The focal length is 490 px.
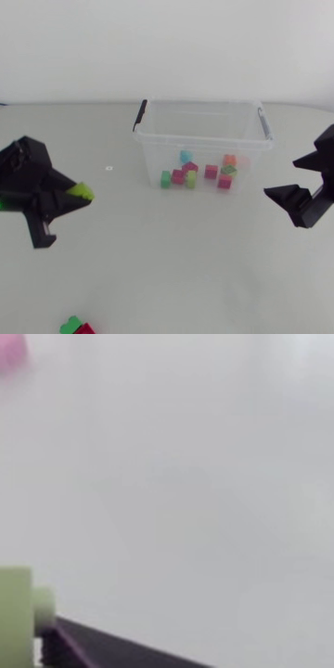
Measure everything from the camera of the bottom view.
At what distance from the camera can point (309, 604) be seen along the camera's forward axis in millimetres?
298

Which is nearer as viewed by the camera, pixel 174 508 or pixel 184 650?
pixel 184 650

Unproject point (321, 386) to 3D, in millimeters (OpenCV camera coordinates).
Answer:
(150, -101, 430)

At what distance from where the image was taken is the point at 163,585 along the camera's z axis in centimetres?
29.7

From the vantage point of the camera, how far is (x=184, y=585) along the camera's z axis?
29.8 cm

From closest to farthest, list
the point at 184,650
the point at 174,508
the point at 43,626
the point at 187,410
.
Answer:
1. the point at 43,626
2. the point at 184,650
3. the point at 174,508
4. the point at 187,410

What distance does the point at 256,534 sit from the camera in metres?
0.33

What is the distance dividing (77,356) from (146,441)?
0.412 feet

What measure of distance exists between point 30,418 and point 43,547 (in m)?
0.12

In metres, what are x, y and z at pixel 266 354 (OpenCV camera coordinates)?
(0.103, -0.137, 0.452)

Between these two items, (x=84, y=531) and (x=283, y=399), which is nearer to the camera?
(x=84, y=531)

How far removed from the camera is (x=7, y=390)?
391 mm

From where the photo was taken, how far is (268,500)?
1.131 feet

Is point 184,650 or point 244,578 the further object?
point 244,578

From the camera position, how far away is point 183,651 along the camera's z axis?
0.27 meters

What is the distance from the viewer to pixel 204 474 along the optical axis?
35.4 centimetres

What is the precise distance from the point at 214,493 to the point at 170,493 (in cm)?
3.2

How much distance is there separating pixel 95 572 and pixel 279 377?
0.832 ft

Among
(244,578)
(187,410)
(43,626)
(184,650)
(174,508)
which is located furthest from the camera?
(187,410)

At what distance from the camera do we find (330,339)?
482mm

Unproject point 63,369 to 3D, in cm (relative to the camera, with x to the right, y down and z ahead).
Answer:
(-8.9, -11.9, 41.8)

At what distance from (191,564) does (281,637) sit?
0.07 metres

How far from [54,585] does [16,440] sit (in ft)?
0.43
